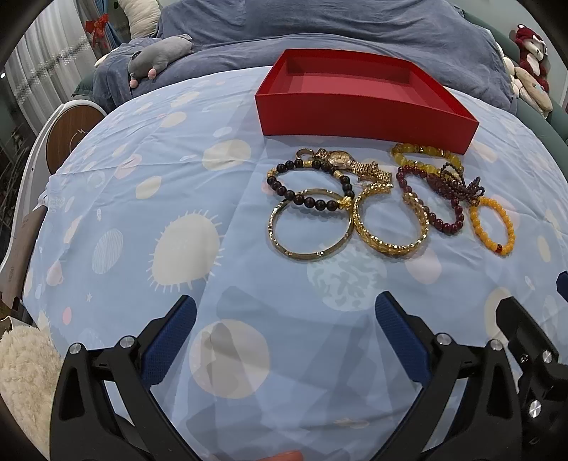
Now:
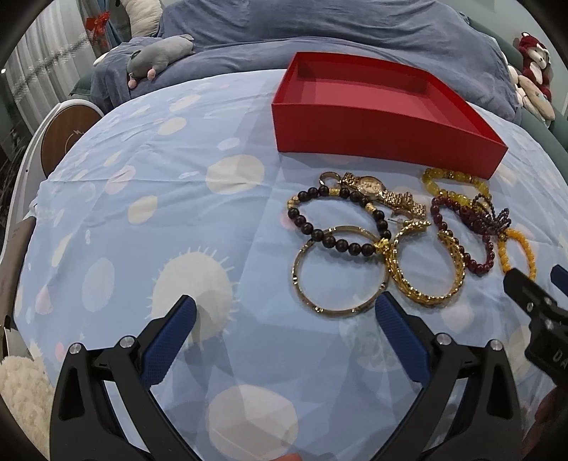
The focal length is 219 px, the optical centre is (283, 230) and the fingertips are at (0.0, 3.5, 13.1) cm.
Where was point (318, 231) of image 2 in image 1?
[290, 191]
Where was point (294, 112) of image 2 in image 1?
[276, 101]
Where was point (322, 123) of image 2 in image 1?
[298, 109]
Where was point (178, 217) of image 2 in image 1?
[178, 190]
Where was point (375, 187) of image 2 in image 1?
[344, 159]
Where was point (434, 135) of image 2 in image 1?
[406, 114]
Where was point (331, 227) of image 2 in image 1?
[302, 189]
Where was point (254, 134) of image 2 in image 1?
[245, 122]
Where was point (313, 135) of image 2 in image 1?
[292, 120]
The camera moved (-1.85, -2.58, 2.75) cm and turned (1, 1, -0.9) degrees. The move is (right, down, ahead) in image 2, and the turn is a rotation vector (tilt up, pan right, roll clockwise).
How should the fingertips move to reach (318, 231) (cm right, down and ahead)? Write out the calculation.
Same point in image 1: (290, 191)
Lens distortion: small
Without the rotation = (290, 191) rotated by (-1, -1, 0.9) degrees = (287, 195)
Disparity in y = 195 − 231 = -36 px
Pixels from centre = 195 − 230 = -35 px
Depth = (focal length × move down − pixels from centre × move ahead) ÷ disparity = (219 × (-2.58) − (-35) × 2.75) ÷ (-36) = (-565.02 − (-96.25)) ÷ (-36) = -468.77 ÷ (-36) = 13.0 cm
Right of the camera = (x − centre x) × depth ÷ focal length = (318 − 283) × 13.0 ÷ 219 = 2.1 cm
Down from the camera = (y − centre y) × depth ÷ focal length = (231 − 230) × 13.0 ÷ 219 = 0.1 cm
Offset = (right, down, depth) − fingertips = (2.1, 0.1, 13.0) − (0.0, 3.5, 13.1) = (2.1, -3.4, -0.1) cm
Between the fingers? no
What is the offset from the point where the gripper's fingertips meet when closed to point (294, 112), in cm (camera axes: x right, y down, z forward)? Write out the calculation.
Same point in image 1: (276, 101)
Lens distortion: too large to triangulate
Depth by eye ≈ 15.3 cm
Right of the camera ≈ 0.8 cm
Down from the camera ≈ -9.2 cm
Offset = (right, down, depth) − fingertips = (0.8, -9.2, 15.3) − (0.0, 3.5, 13.1) = (0.8, -12.7, 2.2) cm
Between the fingers? no
